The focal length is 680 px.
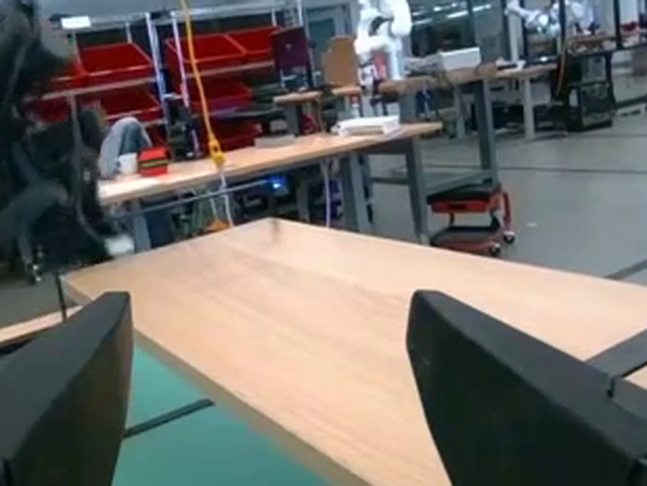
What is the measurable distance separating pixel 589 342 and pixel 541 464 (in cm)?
23.0

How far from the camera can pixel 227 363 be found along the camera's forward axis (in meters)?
0.31

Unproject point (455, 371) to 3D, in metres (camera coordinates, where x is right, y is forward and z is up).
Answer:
(0.017, 0.095, -0.017)

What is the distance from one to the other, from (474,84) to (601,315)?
3.71m

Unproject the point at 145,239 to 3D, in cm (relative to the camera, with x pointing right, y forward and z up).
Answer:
(-81.8, 301.6, 1.2)

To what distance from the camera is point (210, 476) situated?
482mm

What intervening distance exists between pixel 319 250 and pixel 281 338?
152 mm

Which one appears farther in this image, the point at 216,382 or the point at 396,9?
the point at 396,9

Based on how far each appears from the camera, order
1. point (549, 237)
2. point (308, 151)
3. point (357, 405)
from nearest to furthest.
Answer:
point (357, 405) < point (308, 151) < point (549, 237)

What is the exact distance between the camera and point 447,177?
4000 mm

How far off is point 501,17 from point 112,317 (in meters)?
6.32

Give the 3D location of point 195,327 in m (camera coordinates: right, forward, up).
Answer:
(-0.069, 0.358, -0.045)

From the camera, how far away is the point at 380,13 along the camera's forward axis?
3500 millimetres

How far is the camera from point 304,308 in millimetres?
365

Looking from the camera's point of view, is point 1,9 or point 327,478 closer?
point 327,478

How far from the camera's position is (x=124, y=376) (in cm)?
9.3

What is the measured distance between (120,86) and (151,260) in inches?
163.71

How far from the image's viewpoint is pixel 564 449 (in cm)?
7.4

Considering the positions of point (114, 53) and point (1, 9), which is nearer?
point (1, 9)

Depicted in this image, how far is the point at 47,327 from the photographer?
0.79 m

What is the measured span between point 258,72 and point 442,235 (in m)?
1.87

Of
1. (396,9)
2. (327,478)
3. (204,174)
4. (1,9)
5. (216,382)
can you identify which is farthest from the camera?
(396,9)

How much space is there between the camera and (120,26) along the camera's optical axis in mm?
4578
